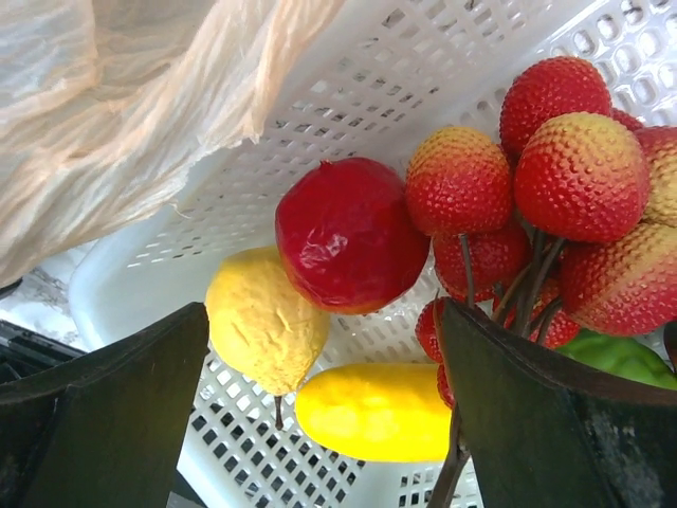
**What's the distance to the plastic bag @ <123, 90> from the camera position in m?**
0.084

**Is the lemon @ <269, 332> positioned to the left or right of the gripper in this frame?**
left

**From fingertips to the red fruit @ <353, 251>, what's the distance in m?**
0.038

**How far do the fingertips need to slide left or right to match up with the plastic bag in m? Positive means left.**
0.038

